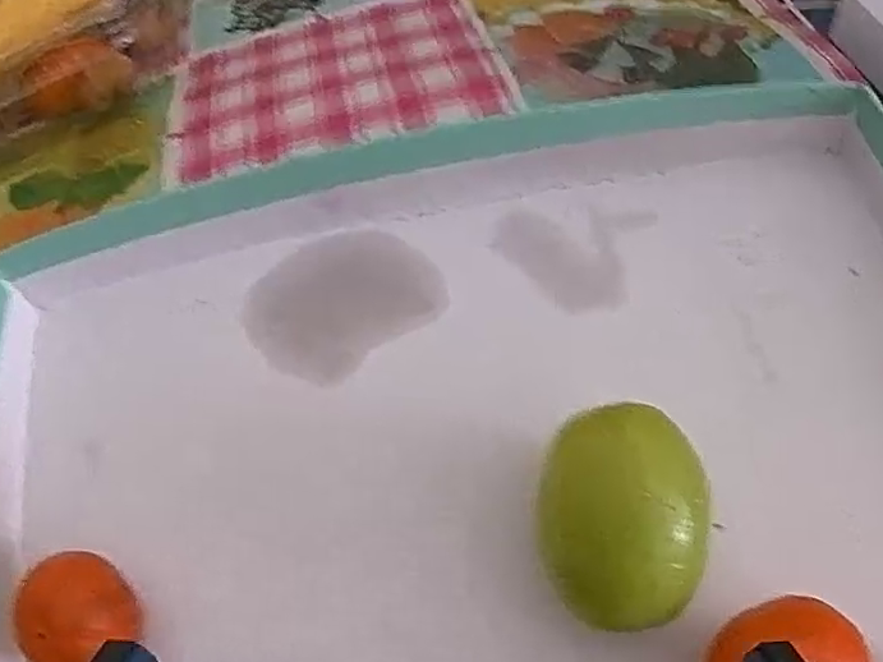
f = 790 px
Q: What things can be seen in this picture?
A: Fruit-like objects, a tray, and a patterned cloth.
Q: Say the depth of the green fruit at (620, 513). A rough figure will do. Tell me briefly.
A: Close to 16 centimetres.
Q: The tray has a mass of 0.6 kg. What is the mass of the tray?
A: The tray's mass is 0.6 kg.
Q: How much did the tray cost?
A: I can't tell the tray's price from a photo.
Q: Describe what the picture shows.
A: A green oval object and two orange-red round objects sit in a stained white tray with a teal rim, on a colourful patterned covering.
